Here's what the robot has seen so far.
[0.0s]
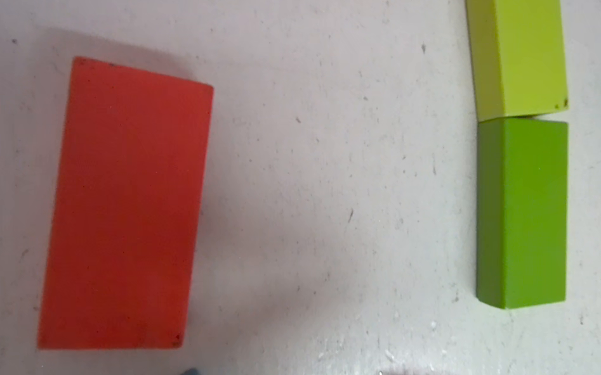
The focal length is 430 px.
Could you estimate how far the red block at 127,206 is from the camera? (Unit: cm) From where the picture was taken, the red block at 127,206 is about 10.4cm away.
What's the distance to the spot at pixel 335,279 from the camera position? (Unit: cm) From where the picture was taken, the spot at pixel 335,279 is about 13.1cm away.
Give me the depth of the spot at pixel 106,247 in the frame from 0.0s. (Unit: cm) The spot at pixel 106,247 in the frame from 0.0s has a depth from the camera of 10.3cm.
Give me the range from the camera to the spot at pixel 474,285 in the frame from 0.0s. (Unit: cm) The distance between the lens and the spot at pixel 474,285 in the frame from 0.0s is 14.4cm.
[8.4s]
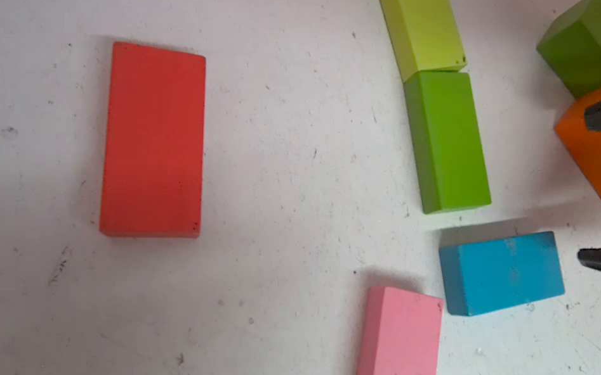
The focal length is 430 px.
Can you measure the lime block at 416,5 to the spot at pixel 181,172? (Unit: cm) Straight-line distance, the lime block at 416,5 to the spot at pixel 181,172: 12.7cm.
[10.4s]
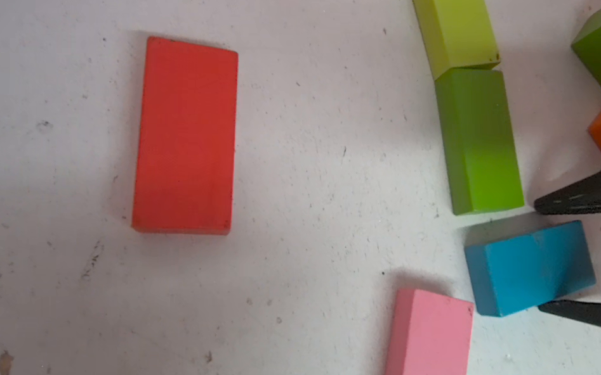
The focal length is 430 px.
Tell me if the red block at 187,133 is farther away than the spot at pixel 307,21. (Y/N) N
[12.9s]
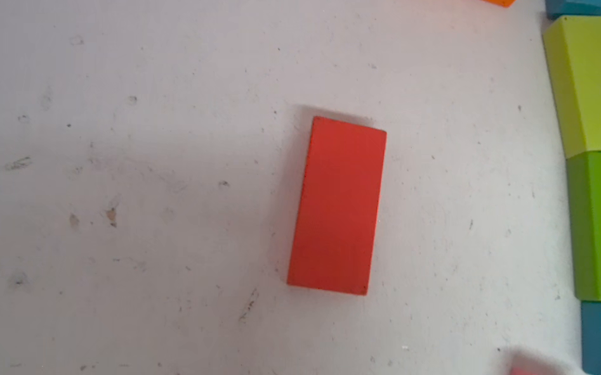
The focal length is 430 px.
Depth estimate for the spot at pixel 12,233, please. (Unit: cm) Along the camera's viewing axis, the spot at pixel 12,233 is 16.2cm out.
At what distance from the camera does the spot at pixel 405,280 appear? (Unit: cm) The scene depth at the spot at pixel 405,280 is 16.8cm.
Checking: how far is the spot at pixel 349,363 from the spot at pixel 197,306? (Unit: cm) Taking depth into account, the spot at pixel 349,363 and the spot at pixel 197,306 are 6.0cm apart.
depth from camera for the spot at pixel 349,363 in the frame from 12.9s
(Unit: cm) The distance from the camera to the spot at pixel 349,363 in the frame from 12.9s is 16.0cm.
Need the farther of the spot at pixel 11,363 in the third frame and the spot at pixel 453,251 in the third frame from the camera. Looking at the spot at pixel 11,363 in the third frame and the spot at pixel 453,251 in the third frame, the one further back is the spot at pixel 453,251 in the third frame.
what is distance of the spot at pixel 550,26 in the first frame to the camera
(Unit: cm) Looking through the camera, the spot at pixel 550,26 in the first frame is about 13.6cm away.
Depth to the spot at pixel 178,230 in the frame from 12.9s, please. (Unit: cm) The distance between the camera and the spot at pixel 178,230 in the frame from 12.9s comes out to 16.6cm.
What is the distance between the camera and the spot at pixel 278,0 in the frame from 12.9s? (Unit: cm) The estimated depth of the spot at pixel 278,0 in the frame from 12.9s from the camera is 18.7cm.
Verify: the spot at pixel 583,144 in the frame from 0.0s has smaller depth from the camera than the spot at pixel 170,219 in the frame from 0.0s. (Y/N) N
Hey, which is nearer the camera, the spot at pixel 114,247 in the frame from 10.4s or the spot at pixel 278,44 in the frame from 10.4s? When the spot at pixel 114,247 in the frame from 10.4s and the spot at pixel 278,44 in the frame from 10.4s are compared by distance to the camera, the closer is the spot at pixel 114,247 in the frame from 10.4s.
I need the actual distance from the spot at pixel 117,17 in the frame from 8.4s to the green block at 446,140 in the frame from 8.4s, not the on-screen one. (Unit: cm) The segment joining the spot at pixel 117,17 in the frame from 8.4s and the green block at 446,140 in the frame from 8.4s has a length of 13.8cm.
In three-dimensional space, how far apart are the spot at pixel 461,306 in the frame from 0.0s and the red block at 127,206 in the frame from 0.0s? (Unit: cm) The actual distance between the spot at pixel 461,306 in the frame from 0.0s and the red block at 127,206 in the frame from 0.0s is close to 10.9cm.
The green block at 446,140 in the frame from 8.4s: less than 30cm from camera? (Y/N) Y
